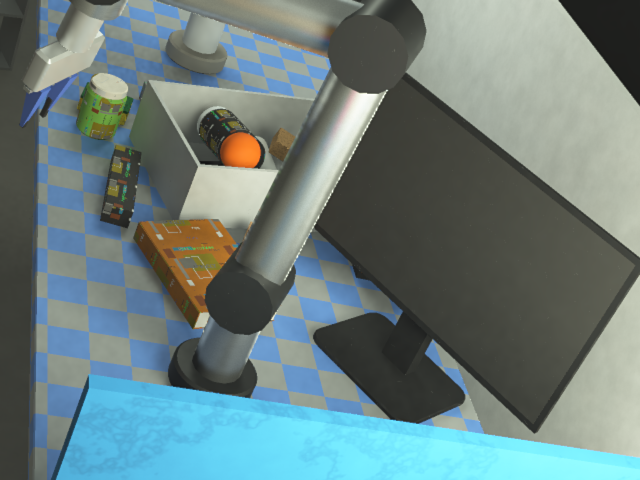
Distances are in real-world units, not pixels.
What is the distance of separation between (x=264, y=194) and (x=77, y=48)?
1.965 feet

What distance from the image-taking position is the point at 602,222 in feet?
6.46

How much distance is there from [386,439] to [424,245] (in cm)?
52.9

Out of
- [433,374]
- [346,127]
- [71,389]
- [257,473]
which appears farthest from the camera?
[433,374]

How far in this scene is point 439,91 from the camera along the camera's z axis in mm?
2655

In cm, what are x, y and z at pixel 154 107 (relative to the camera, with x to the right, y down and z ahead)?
(-28.5, -22.8, 203.6)

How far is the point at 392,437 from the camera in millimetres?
1274

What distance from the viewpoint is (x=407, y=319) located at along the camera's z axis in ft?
5.95

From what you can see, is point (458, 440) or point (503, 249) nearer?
point (458, 440)

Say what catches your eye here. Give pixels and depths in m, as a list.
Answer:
- box (121, 187): 1.920 m

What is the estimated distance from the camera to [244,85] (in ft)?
8.08

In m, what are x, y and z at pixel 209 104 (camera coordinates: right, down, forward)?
(-0.200, -0.245, 2.145)

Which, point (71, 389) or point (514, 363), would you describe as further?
point (514, 363)

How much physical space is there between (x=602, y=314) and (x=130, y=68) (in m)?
1.16

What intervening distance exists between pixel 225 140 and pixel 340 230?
26.4cm

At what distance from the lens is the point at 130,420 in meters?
1.19

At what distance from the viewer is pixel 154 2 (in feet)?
8.62

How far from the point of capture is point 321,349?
1.82 metres
